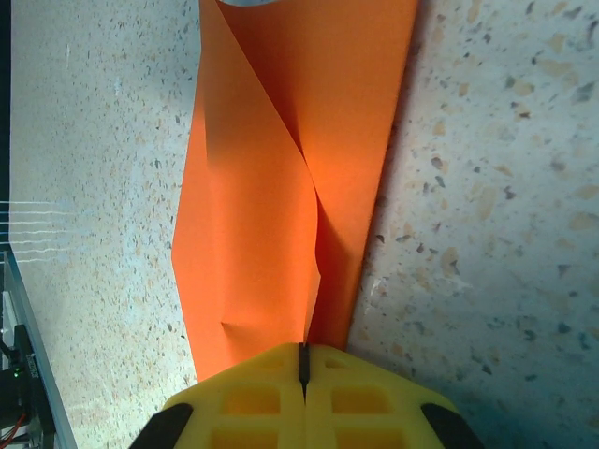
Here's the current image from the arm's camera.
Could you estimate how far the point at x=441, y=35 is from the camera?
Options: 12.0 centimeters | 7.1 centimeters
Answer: 7.1 centimeters
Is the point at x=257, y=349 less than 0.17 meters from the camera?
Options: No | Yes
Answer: Yes
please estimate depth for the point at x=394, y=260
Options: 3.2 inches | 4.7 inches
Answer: 3.2 inches
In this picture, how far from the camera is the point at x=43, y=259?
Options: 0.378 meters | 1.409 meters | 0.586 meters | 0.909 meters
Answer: 0.378 meters
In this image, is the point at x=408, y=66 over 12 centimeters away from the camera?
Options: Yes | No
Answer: No
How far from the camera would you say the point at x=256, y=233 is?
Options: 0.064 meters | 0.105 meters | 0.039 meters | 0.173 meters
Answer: 0.105 meters
